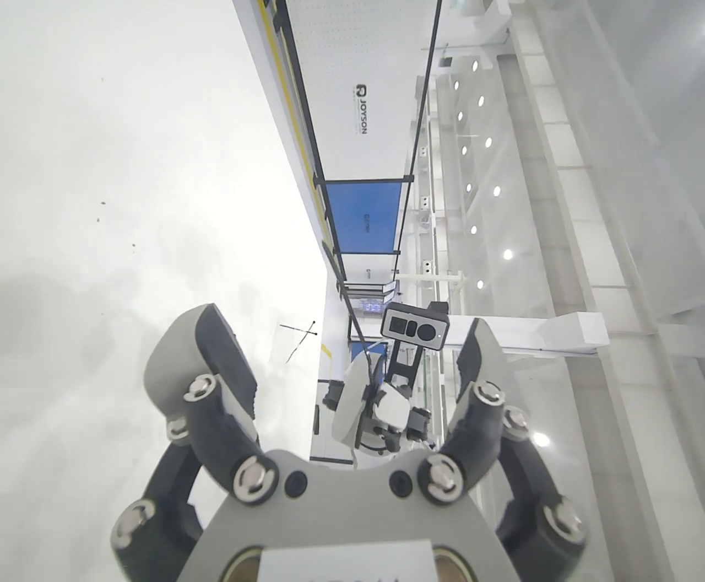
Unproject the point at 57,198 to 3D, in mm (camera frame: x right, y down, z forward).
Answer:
(-144, -47, 123)

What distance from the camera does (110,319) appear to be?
0.157 metres

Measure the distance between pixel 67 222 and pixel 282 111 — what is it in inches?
63.19

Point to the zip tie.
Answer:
[305,335]

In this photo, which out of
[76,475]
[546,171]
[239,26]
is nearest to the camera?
[76,475]

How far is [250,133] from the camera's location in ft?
0.973

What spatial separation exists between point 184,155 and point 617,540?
412.5cm

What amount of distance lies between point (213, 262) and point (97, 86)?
0.476 ft

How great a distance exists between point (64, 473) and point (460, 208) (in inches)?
212.52

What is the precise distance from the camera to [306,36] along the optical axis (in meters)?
1.219

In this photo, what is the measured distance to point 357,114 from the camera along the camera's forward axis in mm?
1470

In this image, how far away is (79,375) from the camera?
0.142 meters

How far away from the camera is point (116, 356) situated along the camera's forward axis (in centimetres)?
16.3

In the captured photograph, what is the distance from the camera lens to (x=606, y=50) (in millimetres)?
2632

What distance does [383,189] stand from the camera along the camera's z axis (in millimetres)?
1886

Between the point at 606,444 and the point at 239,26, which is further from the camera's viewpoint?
the point at 606,444

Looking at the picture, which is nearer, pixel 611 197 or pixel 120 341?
pixel 120 341

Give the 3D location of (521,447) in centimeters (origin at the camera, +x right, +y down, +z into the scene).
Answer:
(5.3, 4.6, 7.2)
